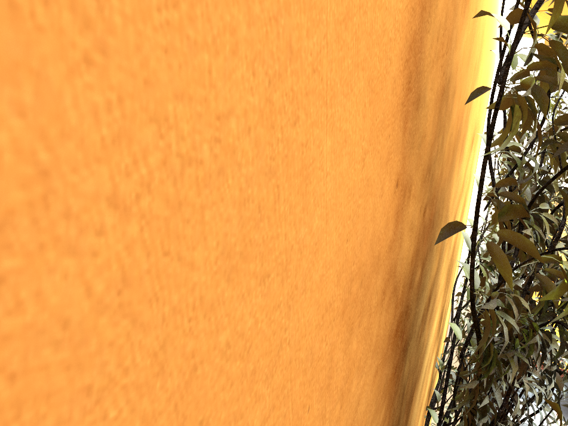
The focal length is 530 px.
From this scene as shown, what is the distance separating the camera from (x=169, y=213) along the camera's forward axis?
9.3 inches

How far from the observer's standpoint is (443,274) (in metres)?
2.03

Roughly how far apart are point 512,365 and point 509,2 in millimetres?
6719

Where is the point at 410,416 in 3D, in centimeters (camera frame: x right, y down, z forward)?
(40, 64, 169)

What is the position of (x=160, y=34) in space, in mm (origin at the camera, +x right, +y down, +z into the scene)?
(-49, -70, 208)

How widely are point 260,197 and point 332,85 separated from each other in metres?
0.14

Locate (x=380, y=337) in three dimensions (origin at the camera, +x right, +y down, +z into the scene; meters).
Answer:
(0.16, 0.20, 0.86)

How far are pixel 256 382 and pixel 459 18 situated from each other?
3.32 feet

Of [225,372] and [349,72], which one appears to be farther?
[349,72]

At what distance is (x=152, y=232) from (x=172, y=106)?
0.18 feet

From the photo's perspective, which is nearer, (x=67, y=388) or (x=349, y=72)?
(x=67, y=388)

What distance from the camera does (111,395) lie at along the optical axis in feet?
0.71

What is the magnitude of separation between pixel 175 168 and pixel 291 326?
0.22 metres

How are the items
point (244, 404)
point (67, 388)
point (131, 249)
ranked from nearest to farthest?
point (67, 388) → point (131, 249) → point (244, 404)

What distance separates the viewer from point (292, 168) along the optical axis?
37cm

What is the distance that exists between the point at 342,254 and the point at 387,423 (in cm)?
74

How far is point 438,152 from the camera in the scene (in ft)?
3.89

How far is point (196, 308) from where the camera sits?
273 mm

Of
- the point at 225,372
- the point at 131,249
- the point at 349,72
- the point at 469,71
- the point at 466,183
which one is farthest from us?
the point at 466,183

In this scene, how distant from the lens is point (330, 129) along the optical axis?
43cm

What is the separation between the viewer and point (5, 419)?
0.55 ft

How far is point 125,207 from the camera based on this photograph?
0.68ft
